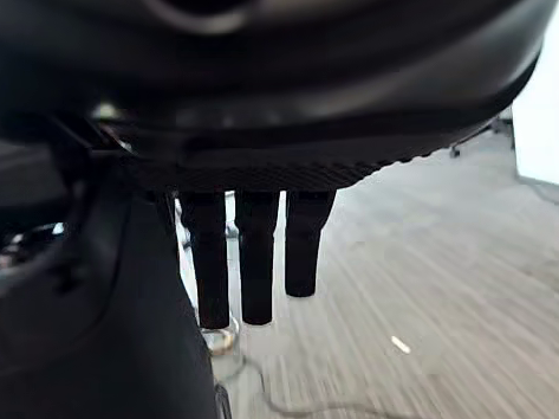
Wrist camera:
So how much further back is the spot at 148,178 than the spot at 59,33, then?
about 2.5 cm
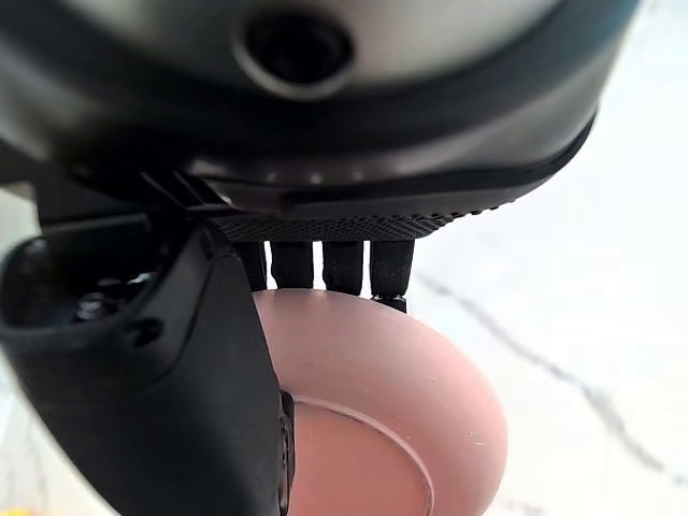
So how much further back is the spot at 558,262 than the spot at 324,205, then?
about 30.2 cm
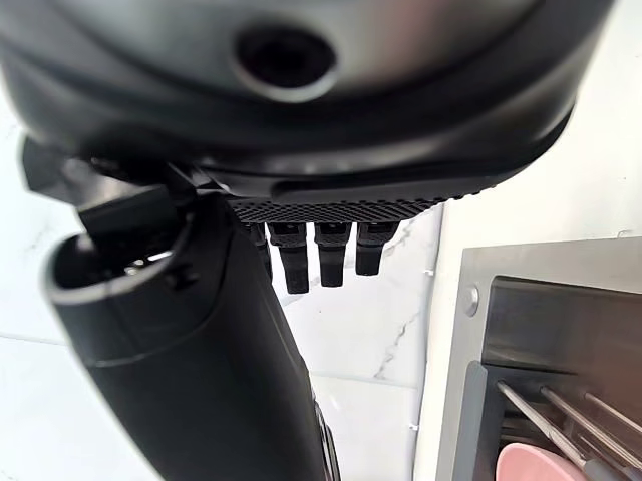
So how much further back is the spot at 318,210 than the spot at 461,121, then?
about 3.5 cm
